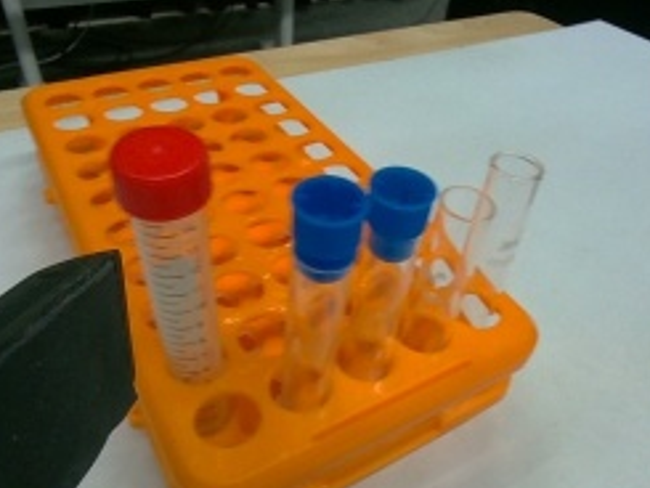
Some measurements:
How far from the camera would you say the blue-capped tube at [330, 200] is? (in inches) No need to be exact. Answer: About 5 in.
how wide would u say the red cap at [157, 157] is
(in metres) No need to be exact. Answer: Maybe 0.02 m.
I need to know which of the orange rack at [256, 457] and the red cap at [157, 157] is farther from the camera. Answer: Looks like the orange rack.
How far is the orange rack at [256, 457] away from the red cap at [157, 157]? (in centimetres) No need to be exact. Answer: Close to 8 cm.
